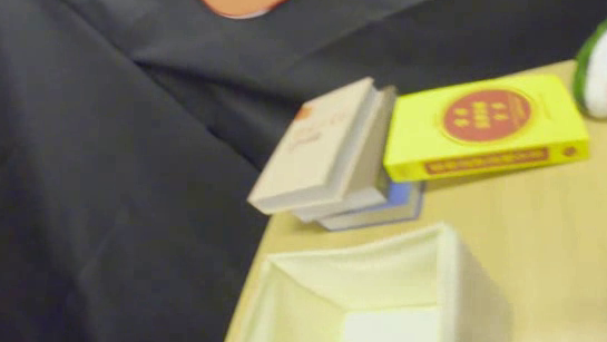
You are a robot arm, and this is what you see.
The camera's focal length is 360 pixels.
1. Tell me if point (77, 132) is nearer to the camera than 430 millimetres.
No
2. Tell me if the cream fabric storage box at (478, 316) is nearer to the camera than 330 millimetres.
Yes
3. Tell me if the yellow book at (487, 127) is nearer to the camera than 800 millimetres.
Yes
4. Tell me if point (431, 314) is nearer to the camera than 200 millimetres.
No
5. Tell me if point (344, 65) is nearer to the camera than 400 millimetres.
No
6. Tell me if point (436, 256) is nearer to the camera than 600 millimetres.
Yes
